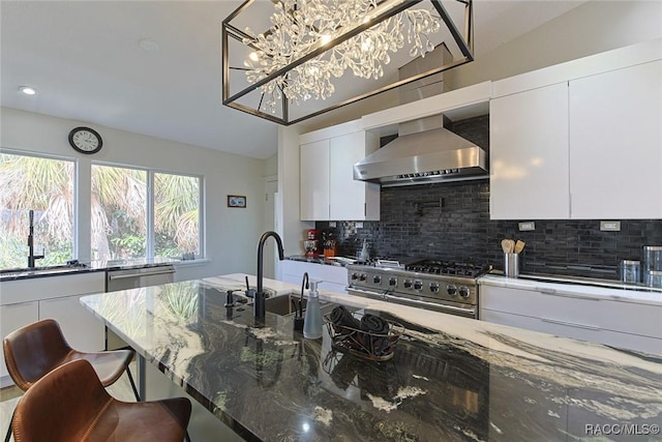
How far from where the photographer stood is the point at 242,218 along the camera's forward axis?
4.97 metres

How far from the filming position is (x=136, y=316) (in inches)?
59.0

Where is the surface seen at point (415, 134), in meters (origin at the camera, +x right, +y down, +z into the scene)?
(0.84, -0.87, 2.96)

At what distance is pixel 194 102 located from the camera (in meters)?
3.31

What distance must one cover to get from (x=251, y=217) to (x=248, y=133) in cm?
149

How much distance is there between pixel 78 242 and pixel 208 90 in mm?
2233

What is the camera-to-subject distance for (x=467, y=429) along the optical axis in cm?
66

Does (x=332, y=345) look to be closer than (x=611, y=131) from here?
Yes

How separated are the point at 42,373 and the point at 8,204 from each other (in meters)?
2.57

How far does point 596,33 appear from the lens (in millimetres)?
2383

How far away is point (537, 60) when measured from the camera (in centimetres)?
266

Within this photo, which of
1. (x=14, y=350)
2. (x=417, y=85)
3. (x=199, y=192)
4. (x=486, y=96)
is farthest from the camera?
(x=199, y=192)

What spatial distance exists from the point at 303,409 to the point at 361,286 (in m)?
2.30

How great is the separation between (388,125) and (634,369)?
2733 mm

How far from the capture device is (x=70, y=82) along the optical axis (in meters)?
2.68

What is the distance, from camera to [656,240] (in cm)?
213

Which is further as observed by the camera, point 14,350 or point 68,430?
point 14,350

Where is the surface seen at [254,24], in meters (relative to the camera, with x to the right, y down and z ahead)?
(-0.61, -1.59, 2.39)

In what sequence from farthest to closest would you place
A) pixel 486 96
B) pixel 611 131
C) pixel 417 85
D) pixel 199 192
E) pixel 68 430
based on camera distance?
pixel 199 192 → pixel 417 85 → pixel 486 96 → pixel 611 131 → pixel 68 430

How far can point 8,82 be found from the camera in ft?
8.43

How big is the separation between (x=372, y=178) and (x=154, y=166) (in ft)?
9.65

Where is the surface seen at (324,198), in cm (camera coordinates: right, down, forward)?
(-9, -29, 378)

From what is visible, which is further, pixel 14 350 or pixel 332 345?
pixel 14 350
